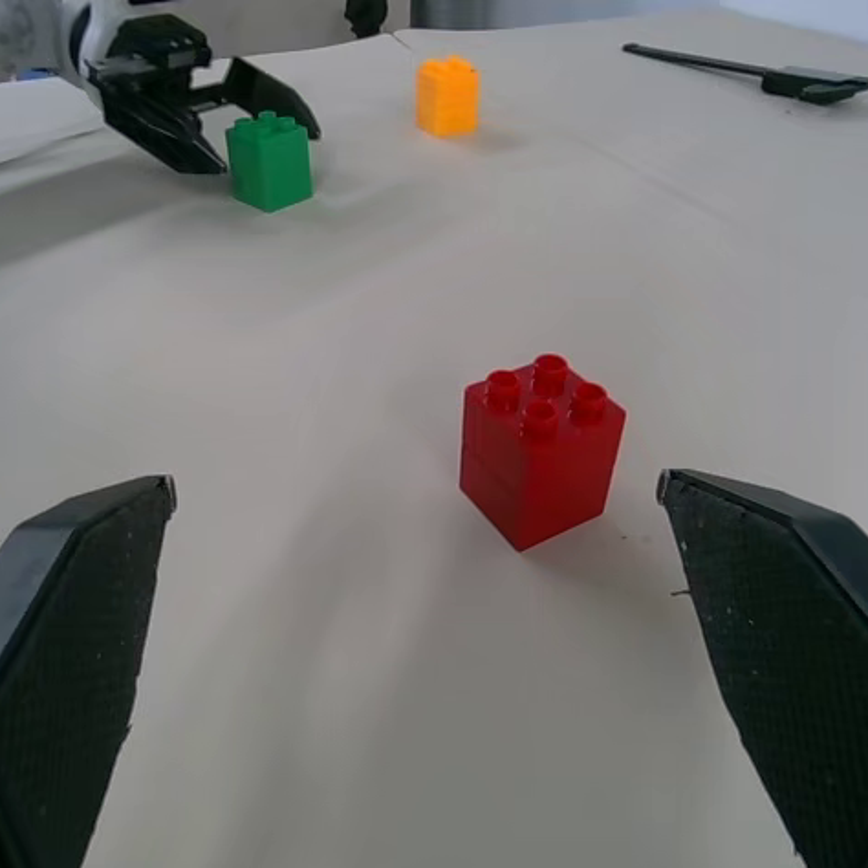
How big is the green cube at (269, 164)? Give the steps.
Physical span ≈ 4.9 cm
Edges: (263, 112), (276, 210)
Apparent span = sqrt((276 - 263)^2 + (210 - 112)^2) = 99 px
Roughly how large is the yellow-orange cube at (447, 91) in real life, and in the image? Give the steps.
Physical span ≈ 4.7 cm
Edges: (447, 59), (447, 136)
Apparent span = 136 - 59 = 77 px
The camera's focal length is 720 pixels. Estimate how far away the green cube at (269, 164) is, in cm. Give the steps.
Depth = focal length * physical span / apparent span = 720 * 4.9 / 99 = 35.6 cm
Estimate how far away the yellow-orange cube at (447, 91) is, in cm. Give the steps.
Depth = focal length * physical span / apparent span = 720 * 4.7 / 77 = 43.9 cm
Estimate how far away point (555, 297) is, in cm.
30.3
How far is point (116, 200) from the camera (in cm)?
40.1
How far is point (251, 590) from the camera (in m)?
0.189
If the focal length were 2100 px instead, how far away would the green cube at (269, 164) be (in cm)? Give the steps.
Depth = focal length * physical span / apparent span = 2100 * 4.9 / 99 = 103.9 cm
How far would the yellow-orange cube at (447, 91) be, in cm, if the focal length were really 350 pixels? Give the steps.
Depth = focal length * physical span / apparent span = 350 * 4.7 / 77 = 21.4 cm
